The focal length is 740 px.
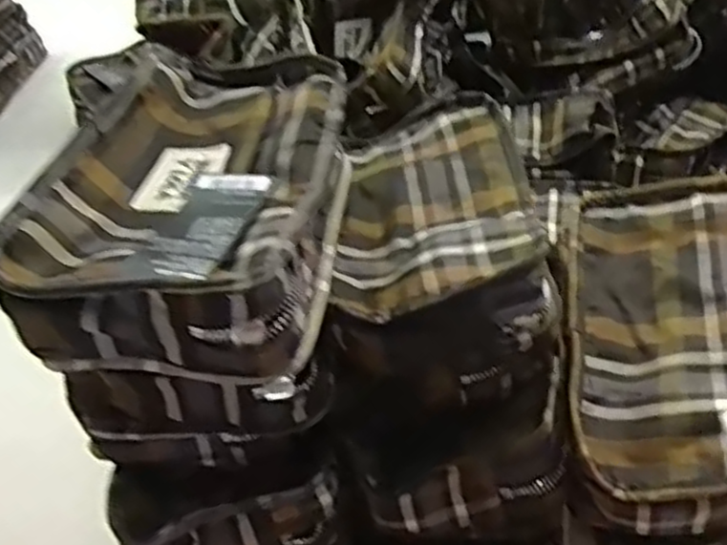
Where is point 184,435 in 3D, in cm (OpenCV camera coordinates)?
(-8.6, 7.9, 37.0)

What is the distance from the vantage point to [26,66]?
939 millimetres

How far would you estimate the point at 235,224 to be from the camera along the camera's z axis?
0.321 m

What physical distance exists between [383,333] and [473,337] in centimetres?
4.8

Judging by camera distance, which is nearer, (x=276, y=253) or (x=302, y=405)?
(x=276, y=253)

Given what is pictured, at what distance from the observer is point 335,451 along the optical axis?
400 millimetres

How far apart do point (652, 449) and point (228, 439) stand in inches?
8.42

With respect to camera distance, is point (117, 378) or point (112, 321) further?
point (117, 378)

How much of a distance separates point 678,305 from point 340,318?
193mm

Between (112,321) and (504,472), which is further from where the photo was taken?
(504,472)

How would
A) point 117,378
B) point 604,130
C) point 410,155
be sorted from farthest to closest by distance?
1. point 604,130
2. point 410,155
3. point 117,378

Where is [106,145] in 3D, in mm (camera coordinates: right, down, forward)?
(-120, -60, 358)

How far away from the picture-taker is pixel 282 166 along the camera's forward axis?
14.19 inches

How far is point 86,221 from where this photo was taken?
1.091 ft

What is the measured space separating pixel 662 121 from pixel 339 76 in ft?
1.330

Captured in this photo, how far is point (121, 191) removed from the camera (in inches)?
14.22

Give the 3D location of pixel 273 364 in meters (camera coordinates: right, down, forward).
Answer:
(-0.037, 0.039, 0.317)

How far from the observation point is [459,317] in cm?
35.1

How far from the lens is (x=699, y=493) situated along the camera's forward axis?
13.26 inches

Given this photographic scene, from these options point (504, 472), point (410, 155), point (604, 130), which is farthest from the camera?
point (604, 130)

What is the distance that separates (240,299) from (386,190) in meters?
0.174

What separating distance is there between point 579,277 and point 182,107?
239 mm

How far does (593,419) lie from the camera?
380mm
